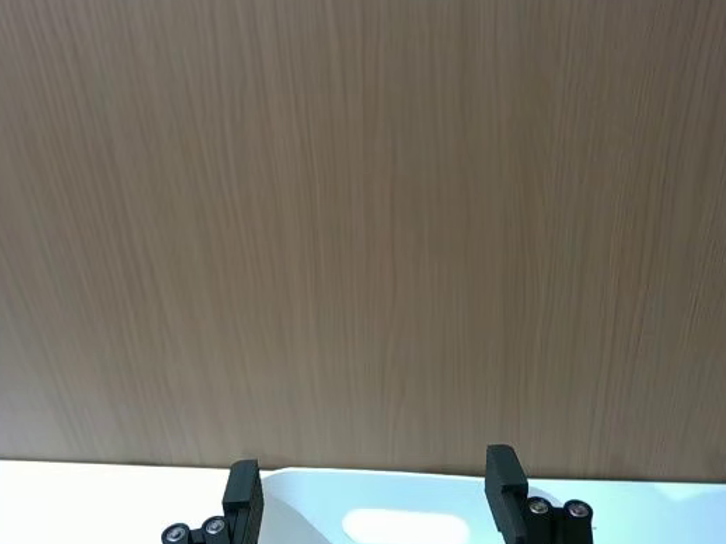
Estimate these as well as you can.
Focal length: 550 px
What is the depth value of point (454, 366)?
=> 43.6 centimetres
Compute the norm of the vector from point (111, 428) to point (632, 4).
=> 52.3 centimetres
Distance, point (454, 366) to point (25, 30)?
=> 38.2 centimetres
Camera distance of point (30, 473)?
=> 51.4 centimetres
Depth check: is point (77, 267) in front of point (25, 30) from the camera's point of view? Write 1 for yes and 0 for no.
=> 0
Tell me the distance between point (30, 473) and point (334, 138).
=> 43.5 centimetres
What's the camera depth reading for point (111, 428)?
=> 50.4 centimetres
